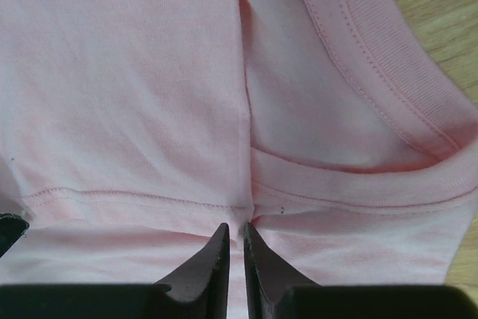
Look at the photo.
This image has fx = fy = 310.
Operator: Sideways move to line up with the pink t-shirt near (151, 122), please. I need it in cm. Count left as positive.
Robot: 3.7
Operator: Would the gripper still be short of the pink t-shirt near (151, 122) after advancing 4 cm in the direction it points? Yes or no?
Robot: no
